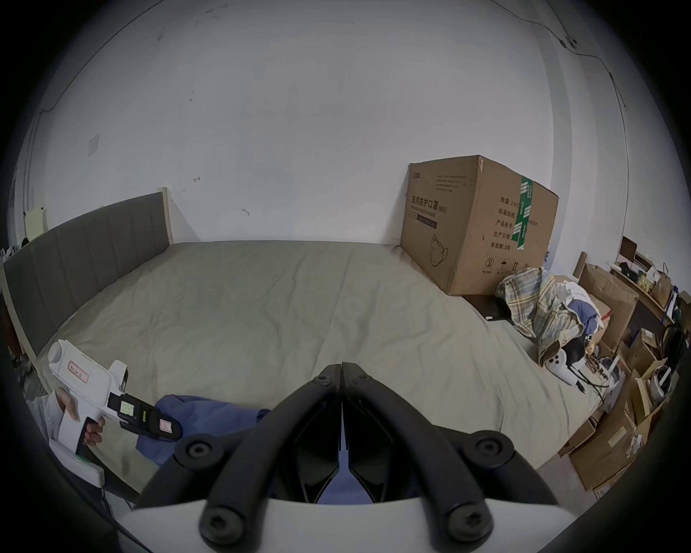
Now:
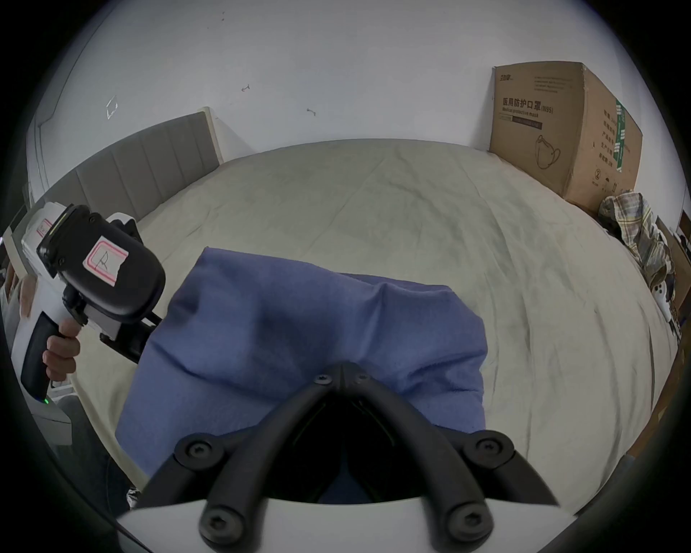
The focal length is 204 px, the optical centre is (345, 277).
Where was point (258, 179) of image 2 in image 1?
[188, 290]
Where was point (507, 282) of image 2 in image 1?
hidden
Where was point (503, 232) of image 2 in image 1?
[320, 362]
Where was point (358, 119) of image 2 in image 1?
[283, 222]
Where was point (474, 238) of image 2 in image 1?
[291, 369]
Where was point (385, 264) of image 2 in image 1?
[231, 384]
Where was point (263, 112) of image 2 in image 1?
[208, 204]
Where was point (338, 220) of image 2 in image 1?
[220, 349]
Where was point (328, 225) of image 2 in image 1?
[214, 352]
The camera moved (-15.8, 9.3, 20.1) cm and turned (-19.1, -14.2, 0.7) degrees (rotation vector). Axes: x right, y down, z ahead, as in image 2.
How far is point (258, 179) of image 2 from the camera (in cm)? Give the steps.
Match in image 1: (188, 290)
Lens distortion: too large to triangulate
Depth ≈ 45.8 cm
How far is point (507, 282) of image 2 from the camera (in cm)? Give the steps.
Match in image 1: hidden, so can't triangulate
Depth ≈ 16.0 cm
